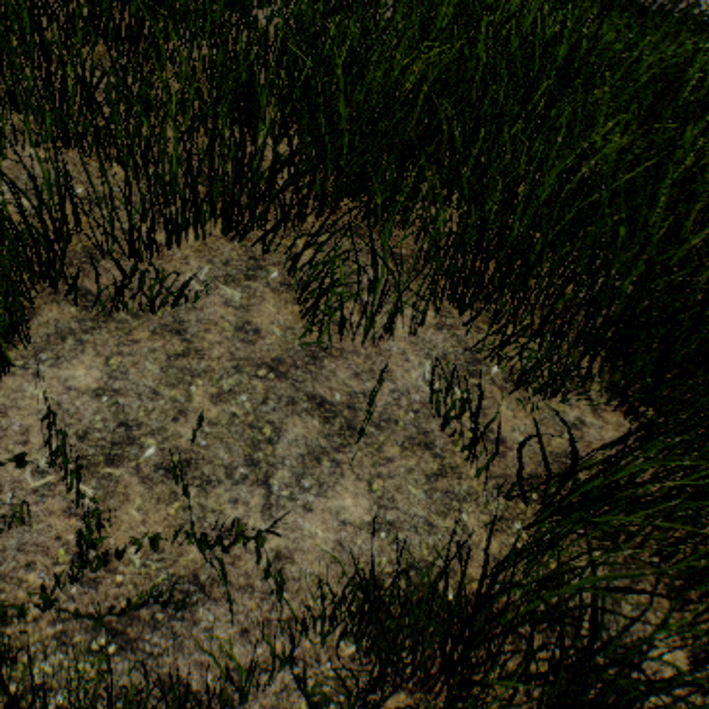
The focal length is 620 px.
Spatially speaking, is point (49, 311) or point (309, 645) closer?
point (309, 645)

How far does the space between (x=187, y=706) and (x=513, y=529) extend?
1.12 m

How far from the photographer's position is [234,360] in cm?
230

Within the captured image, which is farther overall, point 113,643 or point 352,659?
point 352,659

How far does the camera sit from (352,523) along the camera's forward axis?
6.62 feet

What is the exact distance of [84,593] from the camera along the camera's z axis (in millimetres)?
1663

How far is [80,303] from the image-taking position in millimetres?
2266

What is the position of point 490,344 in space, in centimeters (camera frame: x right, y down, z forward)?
(53, -6, 255)

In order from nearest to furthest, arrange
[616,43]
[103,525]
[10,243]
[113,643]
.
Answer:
[113,643] → [103,525] → [10,243] → [616,43]

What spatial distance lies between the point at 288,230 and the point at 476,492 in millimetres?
1437

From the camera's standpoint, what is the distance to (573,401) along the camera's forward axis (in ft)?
8.68

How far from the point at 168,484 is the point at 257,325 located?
2.48 feet

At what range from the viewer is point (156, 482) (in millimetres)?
1912

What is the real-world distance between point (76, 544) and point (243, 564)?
0.47 m

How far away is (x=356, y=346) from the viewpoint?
251cm

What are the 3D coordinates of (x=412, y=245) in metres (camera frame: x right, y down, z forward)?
(0.27, -0.55, 3.06)

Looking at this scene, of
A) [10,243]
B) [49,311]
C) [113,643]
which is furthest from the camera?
[49,311]

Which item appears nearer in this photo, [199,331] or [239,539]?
[239,539]

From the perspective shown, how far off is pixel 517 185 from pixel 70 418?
7.28 feet

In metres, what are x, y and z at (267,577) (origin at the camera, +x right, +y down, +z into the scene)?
(-0.25, 0.61, 1.80)

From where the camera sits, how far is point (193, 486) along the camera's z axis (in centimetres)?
194

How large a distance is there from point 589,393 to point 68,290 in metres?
2.10

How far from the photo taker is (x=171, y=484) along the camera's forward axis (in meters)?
1.92
